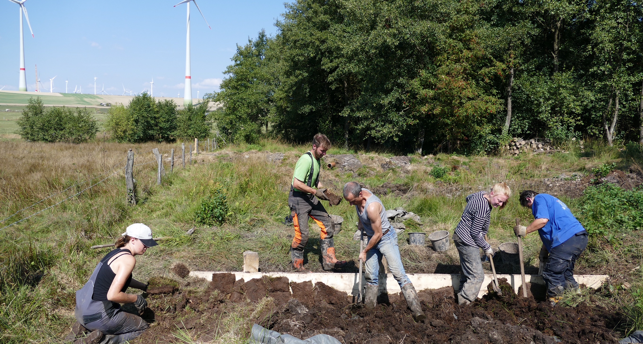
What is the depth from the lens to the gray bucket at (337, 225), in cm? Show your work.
Opposite edges: (332, 214), (337, 234)
Physical span parallel to the image plane ≈ 36.9 cm
Apparent span = √((337 − 332)² + (234 − 214)²) = 21 px
Focal length ≈ 370 px
Depth = focal length × physical span / apparent span = 370 × 36.9 / 21 = 650.1 cm
